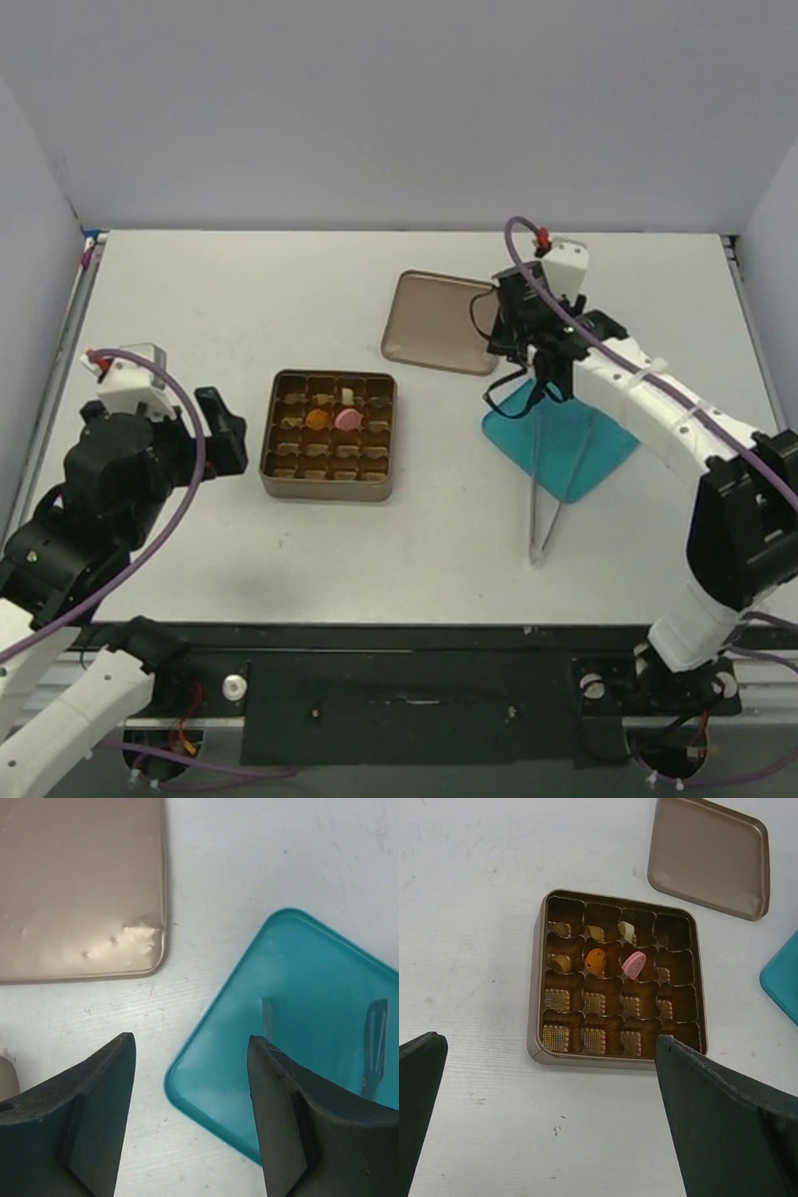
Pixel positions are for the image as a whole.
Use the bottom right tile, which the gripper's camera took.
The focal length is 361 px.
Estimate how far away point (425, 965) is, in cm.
39.2
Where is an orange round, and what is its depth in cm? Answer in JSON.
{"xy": [595, 962], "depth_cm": 40.4}
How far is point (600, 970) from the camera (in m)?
0.415
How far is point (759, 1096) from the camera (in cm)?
8.2
